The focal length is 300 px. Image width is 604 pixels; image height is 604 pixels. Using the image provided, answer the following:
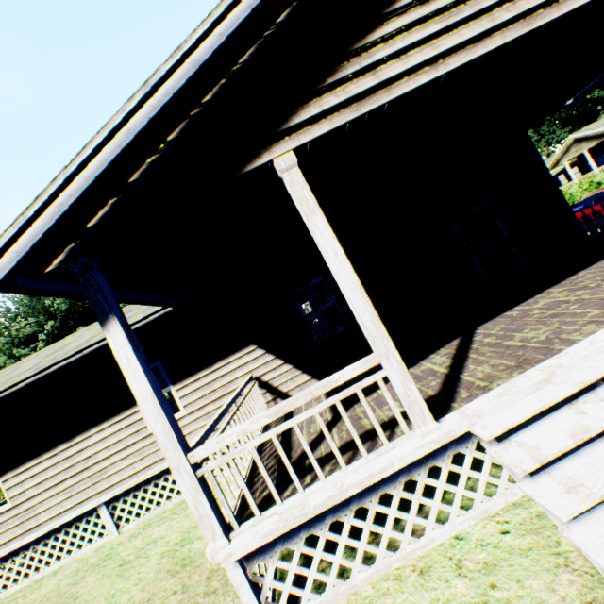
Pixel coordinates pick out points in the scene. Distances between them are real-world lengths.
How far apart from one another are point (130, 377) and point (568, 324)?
5.64 meters

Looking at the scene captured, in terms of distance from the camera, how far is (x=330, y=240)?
3.33 m

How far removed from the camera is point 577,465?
2592 mm

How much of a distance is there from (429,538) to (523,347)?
273 cm

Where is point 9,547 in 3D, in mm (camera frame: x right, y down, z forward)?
(-7458, 6277, 7711)

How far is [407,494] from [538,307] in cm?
425

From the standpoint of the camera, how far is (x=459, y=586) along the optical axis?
2729 millimetres

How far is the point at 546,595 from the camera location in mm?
2363

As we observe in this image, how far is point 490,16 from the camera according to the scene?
3504 mm

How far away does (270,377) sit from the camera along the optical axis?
8156mm

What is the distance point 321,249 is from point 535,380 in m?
2.65

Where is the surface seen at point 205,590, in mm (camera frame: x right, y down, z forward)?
(-1383, 4121, 4316)

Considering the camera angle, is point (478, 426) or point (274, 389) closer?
point (478, 426)

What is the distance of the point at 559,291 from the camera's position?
223 inches

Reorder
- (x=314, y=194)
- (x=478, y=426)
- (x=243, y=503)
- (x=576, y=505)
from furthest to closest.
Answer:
(x=314, y=194)
(x=243, y=503)
(x=478, y=426)
(x=576, y=505)

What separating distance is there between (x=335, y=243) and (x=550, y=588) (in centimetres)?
345

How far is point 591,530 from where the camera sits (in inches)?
89.2

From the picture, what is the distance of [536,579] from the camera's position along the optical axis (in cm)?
249

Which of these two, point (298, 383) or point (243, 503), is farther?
point (298, 383)

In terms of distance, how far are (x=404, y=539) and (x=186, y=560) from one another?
4.20 metres

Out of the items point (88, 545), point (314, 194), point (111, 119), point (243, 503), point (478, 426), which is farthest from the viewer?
point (88, 545)

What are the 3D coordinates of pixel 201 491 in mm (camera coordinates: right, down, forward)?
(-1051, 1979, 3158)

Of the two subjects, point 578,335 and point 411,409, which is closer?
point 411,409
